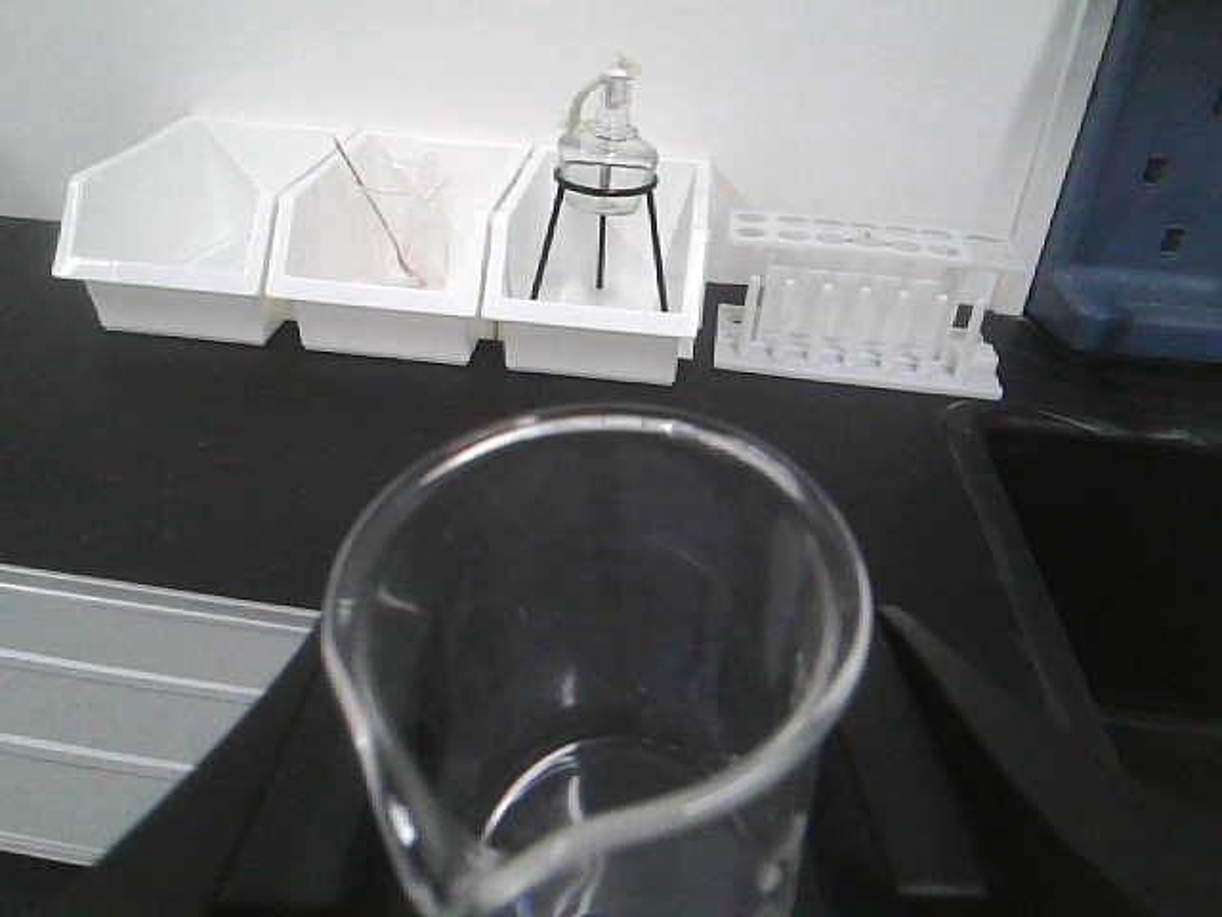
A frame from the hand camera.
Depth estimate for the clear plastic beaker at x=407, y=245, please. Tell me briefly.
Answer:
About 81.5 cm from the camera.
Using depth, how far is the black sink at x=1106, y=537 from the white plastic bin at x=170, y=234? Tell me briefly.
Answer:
79.8 cm or so.
